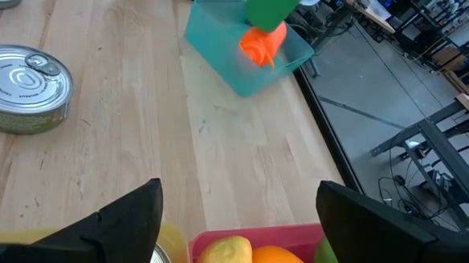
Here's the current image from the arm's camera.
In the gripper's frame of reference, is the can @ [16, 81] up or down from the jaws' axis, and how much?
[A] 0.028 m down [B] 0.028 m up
B
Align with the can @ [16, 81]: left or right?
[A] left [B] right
A
